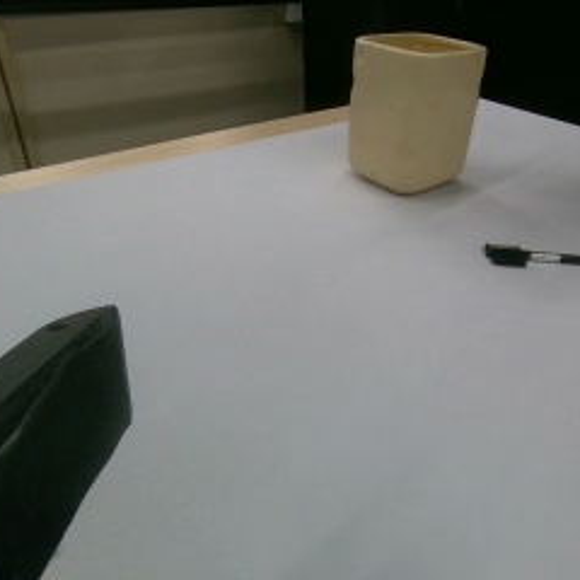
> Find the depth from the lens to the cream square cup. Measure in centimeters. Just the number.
37.1
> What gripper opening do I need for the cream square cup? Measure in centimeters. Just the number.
9.8
